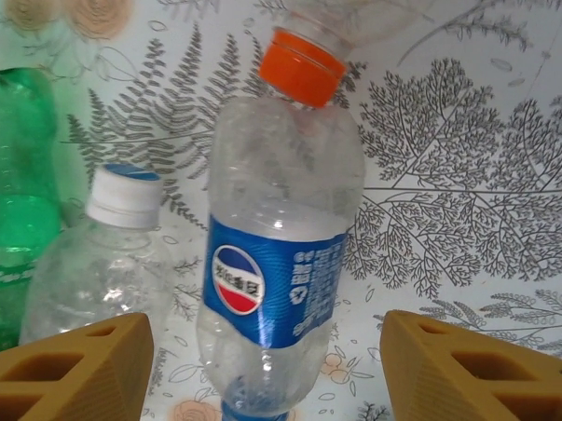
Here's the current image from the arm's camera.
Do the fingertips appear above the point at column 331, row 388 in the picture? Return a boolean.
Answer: True.
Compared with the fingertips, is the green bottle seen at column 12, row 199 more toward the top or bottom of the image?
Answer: The green bottle seen at column 12, row 199 is nearer the top of the image than the fingertips.
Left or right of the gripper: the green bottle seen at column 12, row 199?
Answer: Going by the photo, left.
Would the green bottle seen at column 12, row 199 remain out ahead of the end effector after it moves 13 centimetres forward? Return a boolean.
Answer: false
